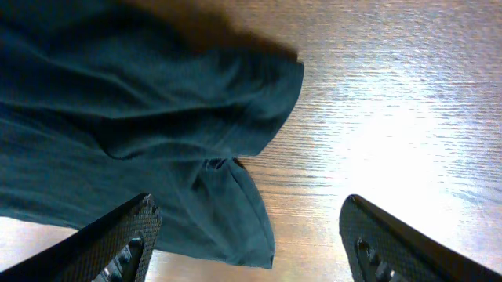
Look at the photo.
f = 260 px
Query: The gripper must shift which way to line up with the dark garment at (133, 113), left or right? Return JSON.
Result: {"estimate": "left"}
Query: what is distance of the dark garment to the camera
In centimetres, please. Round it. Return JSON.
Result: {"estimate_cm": 15}
